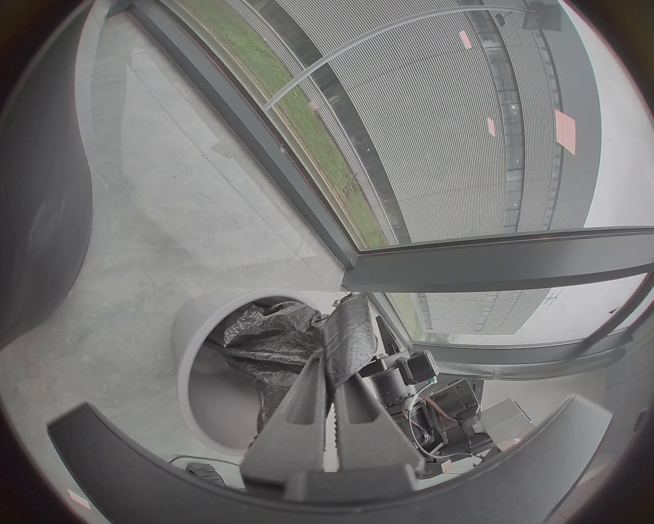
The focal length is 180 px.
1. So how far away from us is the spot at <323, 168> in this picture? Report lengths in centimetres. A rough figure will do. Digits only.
51
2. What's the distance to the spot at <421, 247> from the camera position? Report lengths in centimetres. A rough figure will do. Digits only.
61
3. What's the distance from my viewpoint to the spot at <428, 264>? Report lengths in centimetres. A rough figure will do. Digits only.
56
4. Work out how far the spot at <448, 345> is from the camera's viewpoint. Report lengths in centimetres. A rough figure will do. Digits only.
141
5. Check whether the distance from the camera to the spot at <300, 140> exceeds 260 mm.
yes
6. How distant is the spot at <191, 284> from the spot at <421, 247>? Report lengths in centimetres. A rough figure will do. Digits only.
71
